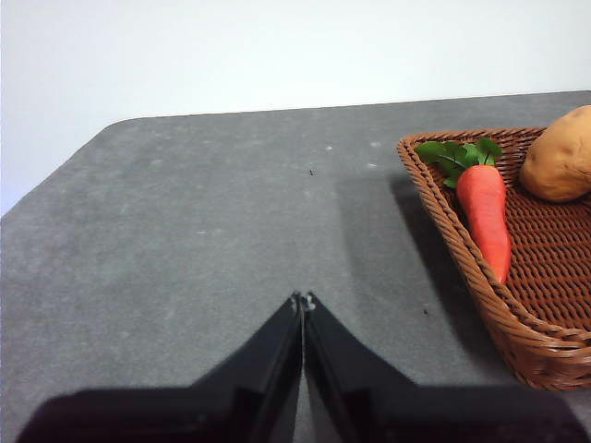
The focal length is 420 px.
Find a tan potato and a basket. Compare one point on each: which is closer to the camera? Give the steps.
Tan potato: pixel (555, 173), depth: about 36.9 cm
Basket: pixel (536, 334), depth: about 19.3 cm
Depths: 19.3 < 36.9
Closer to the camera: basket
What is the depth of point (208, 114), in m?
0.737
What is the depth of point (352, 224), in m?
0.400
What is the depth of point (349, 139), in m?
0.593
